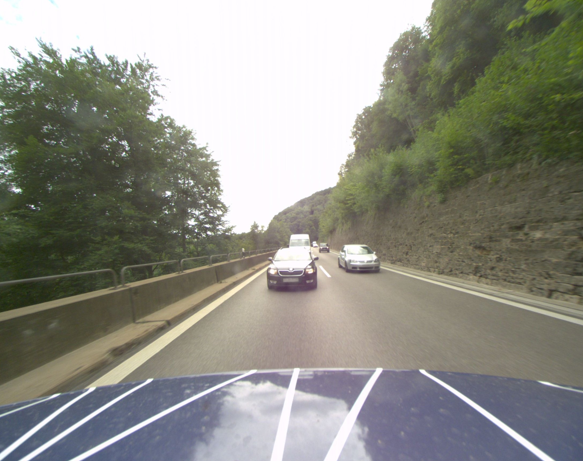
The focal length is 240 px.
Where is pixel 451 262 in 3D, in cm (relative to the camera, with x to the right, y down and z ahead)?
(649, 132, 965)

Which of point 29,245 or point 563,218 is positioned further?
point 29,245

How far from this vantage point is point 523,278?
6356mm

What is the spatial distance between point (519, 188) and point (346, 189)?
2604 centimetres

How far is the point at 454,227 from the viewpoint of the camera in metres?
10.0

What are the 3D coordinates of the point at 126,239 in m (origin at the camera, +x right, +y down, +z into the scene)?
(-11.45, 0.68, 17.33)

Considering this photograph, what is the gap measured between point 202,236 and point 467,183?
75.4 ft

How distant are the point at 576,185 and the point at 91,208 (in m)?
21.9

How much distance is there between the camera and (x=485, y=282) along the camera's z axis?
7.65m

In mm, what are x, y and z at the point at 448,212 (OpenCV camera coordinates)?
(7002, -776, 10772)

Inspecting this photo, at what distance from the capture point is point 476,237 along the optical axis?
8.61 meters

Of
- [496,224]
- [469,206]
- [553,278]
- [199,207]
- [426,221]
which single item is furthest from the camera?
[199,207]

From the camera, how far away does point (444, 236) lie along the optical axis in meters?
10.6

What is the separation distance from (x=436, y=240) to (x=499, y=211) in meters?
3.44

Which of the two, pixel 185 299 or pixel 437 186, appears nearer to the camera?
pixel 185 299

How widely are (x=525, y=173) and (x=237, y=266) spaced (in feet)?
39.3

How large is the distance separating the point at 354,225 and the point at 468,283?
24749 mm

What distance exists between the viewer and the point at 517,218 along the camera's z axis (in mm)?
7108

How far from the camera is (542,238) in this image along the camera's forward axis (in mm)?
6186

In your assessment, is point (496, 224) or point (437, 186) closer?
point (496, 224)

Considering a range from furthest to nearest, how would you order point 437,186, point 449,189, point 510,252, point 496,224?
point 437,186 → point 449,189 → point 496,224 → point 510,252

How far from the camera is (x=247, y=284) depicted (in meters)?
10.6

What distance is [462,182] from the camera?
1011 centimetres
